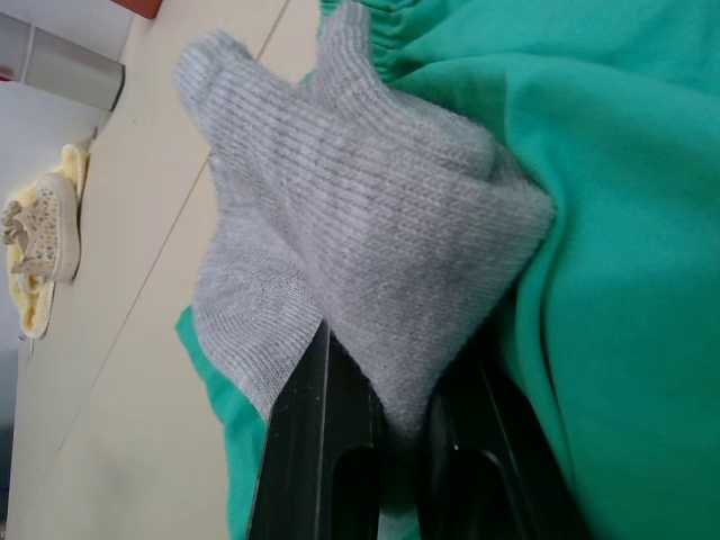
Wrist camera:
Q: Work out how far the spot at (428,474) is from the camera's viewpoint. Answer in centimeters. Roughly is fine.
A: 6 centimeters
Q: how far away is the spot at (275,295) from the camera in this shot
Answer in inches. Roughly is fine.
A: 4 inches
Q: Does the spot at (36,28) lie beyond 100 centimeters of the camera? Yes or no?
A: No
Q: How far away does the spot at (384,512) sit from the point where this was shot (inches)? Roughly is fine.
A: 3 inches
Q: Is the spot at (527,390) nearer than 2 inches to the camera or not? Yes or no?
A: No
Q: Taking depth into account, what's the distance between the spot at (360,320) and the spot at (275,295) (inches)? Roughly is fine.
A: 2 inches
